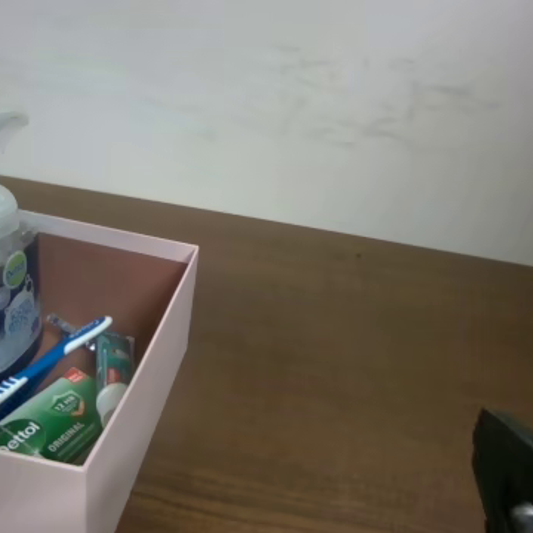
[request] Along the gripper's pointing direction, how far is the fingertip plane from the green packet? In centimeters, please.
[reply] about 12.8 cm
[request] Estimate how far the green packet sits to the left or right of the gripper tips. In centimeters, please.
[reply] left by 9.3 cm
